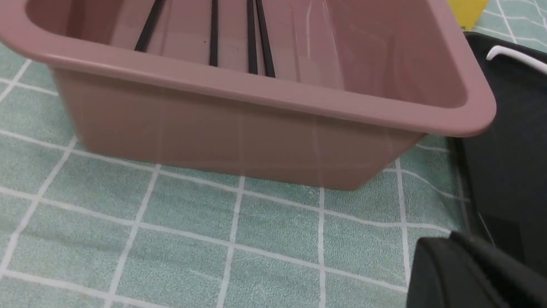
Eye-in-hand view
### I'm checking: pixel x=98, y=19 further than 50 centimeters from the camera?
no

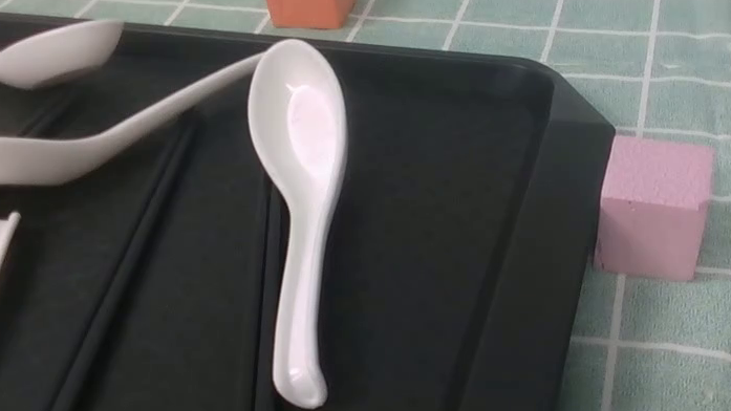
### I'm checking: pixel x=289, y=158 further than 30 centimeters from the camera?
yes

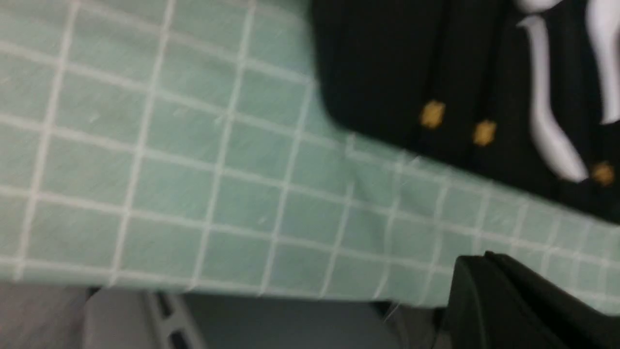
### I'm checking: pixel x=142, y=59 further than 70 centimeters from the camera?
no

